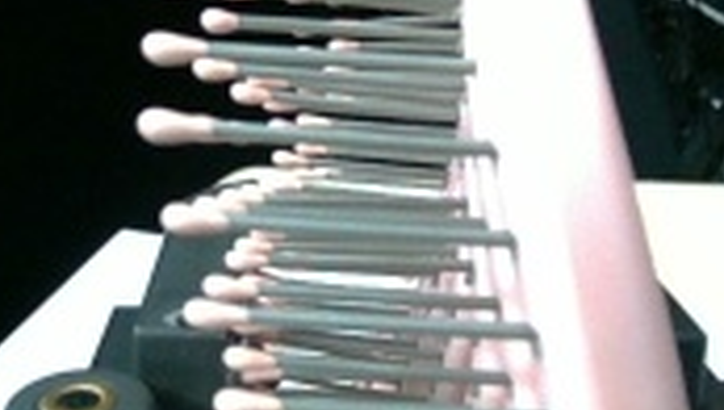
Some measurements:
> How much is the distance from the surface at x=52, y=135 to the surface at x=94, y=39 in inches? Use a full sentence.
The distance from the surface at x=52, y=135 to the surface at x=94, y=39 is 5.3 inches.
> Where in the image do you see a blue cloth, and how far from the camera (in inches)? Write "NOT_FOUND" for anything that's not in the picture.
NOT_FOUND
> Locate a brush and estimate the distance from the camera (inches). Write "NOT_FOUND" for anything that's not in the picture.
x=541, y=294, 2.6 inches
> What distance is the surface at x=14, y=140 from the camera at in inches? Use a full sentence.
The depth of the surface at x=14, y=140 is 41.6 inches.
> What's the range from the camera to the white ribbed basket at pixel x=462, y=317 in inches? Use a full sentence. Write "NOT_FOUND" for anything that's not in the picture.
NOT_FOUND
